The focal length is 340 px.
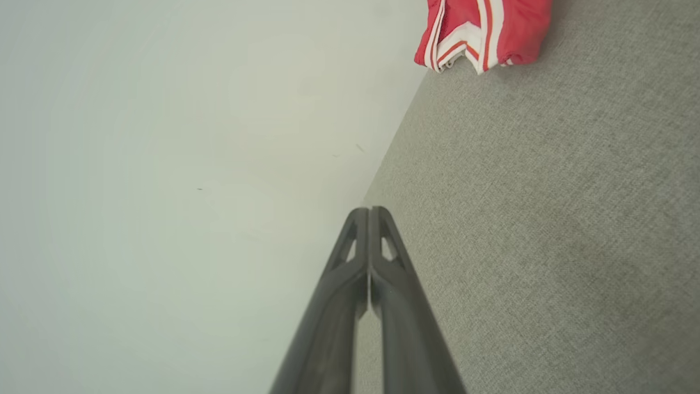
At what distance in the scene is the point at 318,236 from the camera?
28.89 inches

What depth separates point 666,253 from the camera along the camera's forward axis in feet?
0.398

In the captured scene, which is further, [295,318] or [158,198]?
[295,318]

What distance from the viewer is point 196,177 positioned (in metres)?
0.650

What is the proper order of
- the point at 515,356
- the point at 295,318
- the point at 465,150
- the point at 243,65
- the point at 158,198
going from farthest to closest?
1. the point at 295,318
2. the point at 158,198
3. the point at 243,65
4. the point at 465,150
5. the point at 515,356

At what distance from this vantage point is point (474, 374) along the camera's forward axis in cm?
19.4

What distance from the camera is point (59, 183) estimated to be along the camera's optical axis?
0.644 metres

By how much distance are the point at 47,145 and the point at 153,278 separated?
1.084 feet

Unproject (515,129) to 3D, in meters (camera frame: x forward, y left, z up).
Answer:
(0.218, -0.110, 0.045)

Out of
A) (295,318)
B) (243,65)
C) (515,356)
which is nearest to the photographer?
(515,356)

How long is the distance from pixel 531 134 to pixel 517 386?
14.2 centimetres

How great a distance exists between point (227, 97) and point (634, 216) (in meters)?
0.571

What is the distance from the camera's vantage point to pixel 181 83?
22.09 inches

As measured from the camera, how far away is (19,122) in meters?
0.575

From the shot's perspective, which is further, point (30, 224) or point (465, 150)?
point (30, 224)

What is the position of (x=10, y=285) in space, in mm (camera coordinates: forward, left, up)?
(754, 711, -186)

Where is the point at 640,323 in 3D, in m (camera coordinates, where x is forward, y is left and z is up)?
(0.125, -0.114, -0.050)

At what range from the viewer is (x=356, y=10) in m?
0.507

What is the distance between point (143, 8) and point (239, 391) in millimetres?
974

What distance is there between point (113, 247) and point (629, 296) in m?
0.846

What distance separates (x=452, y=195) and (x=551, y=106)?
0.318ft

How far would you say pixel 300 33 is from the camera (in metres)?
0.524

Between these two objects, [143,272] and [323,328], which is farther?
[143,272]
